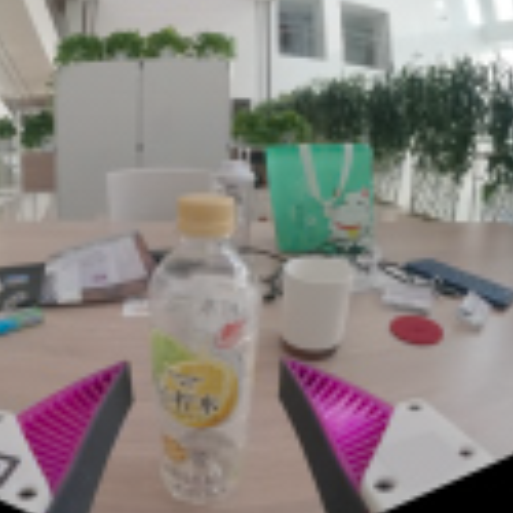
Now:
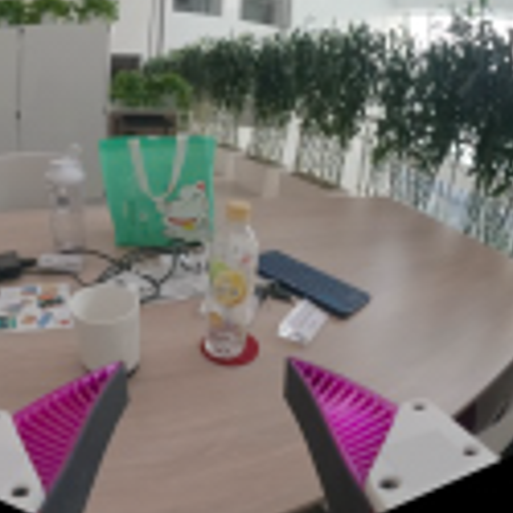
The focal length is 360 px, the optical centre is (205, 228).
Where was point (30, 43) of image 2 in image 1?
[150, 76]
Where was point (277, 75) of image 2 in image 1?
[390, 115]
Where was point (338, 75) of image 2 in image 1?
[448, 111]
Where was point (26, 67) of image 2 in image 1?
[147, 101]
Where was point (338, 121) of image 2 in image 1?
[452, 157]
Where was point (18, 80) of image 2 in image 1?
[139, 112]
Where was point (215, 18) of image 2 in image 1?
[319, 62]
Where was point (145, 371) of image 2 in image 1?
[345, 350]
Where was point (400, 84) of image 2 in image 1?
[504, 115]
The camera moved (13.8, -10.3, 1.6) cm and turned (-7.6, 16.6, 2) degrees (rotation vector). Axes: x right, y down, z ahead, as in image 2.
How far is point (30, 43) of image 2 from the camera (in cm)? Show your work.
In image 1: (150, 76)
Lens distortion: too large to triangulate
Depth ≈ 246.0 cm
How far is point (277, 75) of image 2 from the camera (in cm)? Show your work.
In image 1: (390, 115)
Lens distortion: too large to triangulate
Depth ≈ 361.0 cm
